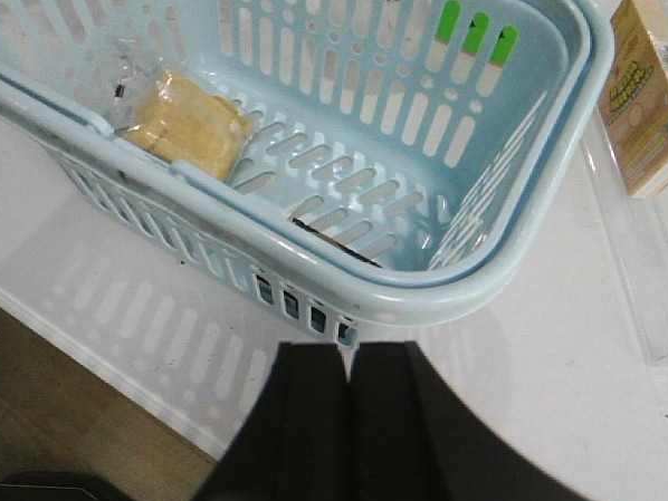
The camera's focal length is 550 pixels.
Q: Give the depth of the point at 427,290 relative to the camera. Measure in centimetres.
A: 20.5 centimetres
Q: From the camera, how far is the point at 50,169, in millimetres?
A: 432 millimetres
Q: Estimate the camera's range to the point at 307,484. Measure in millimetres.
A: 75 millimetres
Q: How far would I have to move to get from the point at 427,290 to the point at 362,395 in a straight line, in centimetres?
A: 11.3 centimetres
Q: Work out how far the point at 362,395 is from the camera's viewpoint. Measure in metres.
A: 0.097 metres
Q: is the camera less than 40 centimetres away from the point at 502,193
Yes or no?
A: Yes
